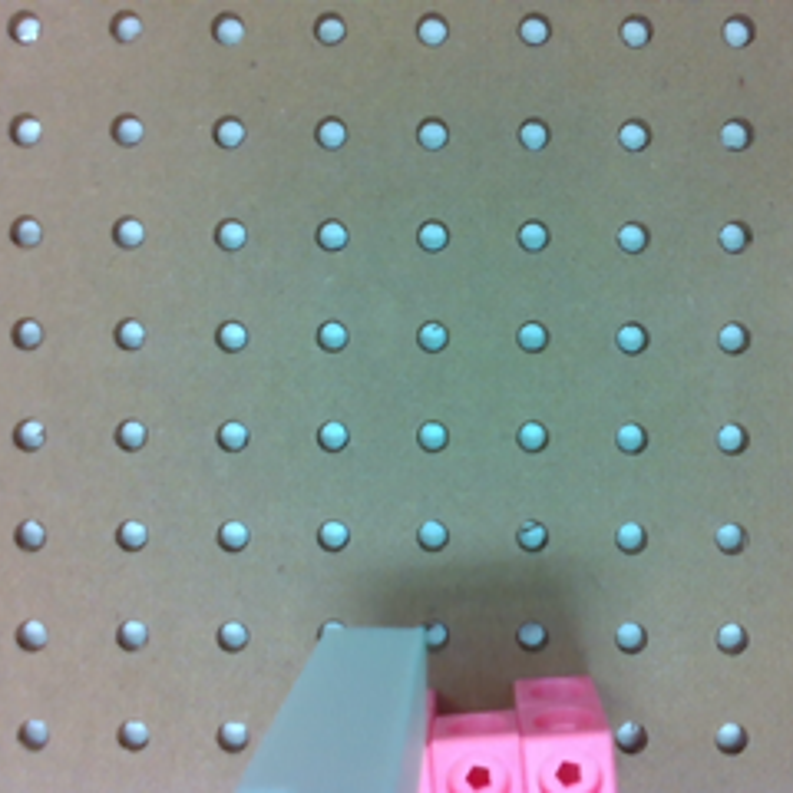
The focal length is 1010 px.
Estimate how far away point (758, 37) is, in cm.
25.2
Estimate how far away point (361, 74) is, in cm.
25.2
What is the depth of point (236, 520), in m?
0.256
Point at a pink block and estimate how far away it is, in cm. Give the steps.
Position in the image: (566, 731)
Edge pixels: (519, 739), (608, 732)
Span in the image = √((608 − 519)² + (739 − 732)²) = 89 px
Real span ≈ 1.9 cm
Depth = focal length × real span ÷ span in the image = 1010 × 1.9 ÷ 89 = 21.6 cm
